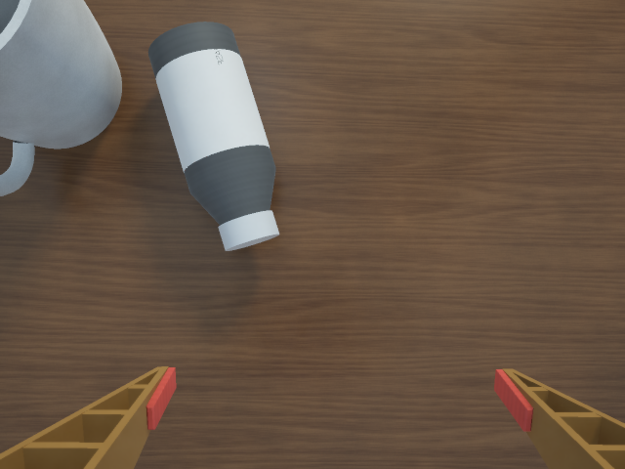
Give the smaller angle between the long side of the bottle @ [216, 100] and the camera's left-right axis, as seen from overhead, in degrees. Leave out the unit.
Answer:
72
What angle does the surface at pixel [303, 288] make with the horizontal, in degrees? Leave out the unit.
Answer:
0
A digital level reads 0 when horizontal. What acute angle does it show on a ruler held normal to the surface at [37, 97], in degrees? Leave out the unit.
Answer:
2
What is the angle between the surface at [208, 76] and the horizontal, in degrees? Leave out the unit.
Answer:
11
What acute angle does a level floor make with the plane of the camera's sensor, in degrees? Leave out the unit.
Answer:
5
